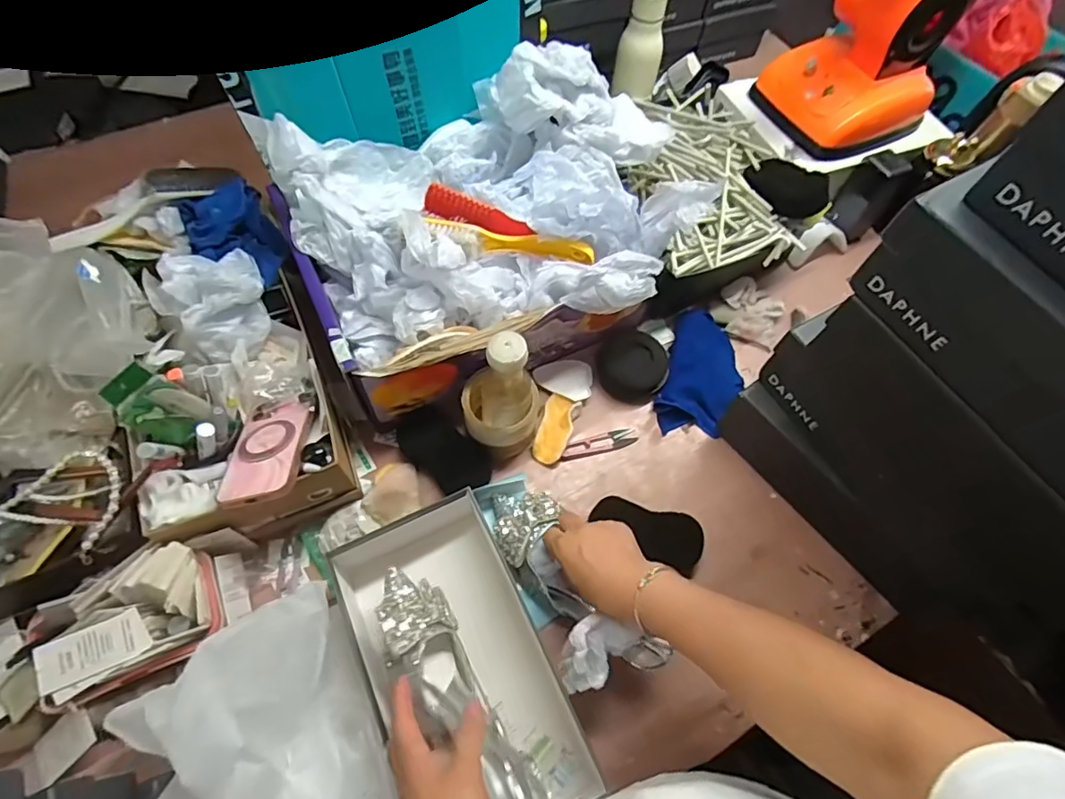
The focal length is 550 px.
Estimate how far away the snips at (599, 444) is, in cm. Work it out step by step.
Endpoints: (563, 453), (638, 434)
Physical span ≈ 9.8 cm
Span in the image = √((638 - 563)² + (453 - 434)²) = 77 px
Depth = focal length · physical span / span in the image = 550 · 9.8 / 77 = 70.0 cm
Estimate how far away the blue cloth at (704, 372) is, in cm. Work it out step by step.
Endpoints: (699, 309), (664, 435)
Physical span ≈ 17.4 cm
Span in the image = √((699 - 664)² + (435 - 309)²) = 131 px
Depth = focal length · physical span / span in the image = 550 · 17.4 / 131 = 73.1 cm
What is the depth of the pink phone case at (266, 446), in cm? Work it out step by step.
Endpoints: (310, 401), (222, 506)
Physical span ≈ 13.9 cm
Span in the image = √((310 - 222)² + (506 - 401)²) = 137 px
Depth = focal length · physical span / span in the image = 550 · 13.9 / 137 = 55.8 cm
